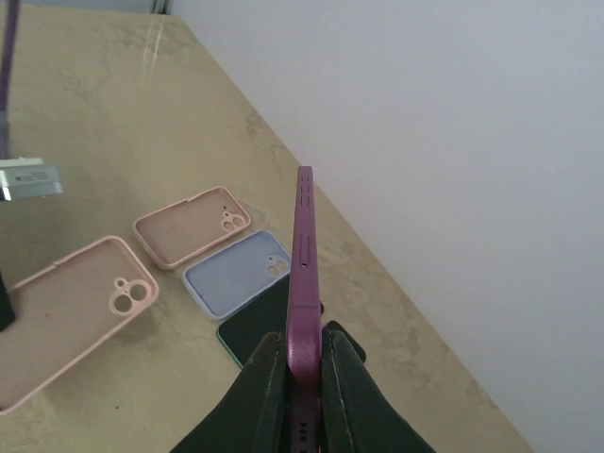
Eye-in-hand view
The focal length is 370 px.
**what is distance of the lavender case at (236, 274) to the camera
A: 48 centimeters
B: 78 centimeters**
A

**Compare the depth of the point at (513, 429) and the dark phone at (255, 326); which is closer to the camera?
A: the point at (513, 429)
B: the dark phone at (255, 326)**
B

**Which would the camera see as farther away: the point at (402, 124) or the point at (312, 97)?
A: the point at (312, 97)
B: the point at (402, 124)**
A

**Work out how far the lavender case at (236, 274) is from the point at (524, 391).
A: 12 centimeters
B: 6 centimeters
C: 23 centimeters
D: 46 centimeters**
D

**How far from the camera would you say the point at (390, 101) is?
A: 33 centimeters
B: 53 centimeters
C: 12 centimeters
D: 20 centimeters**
B

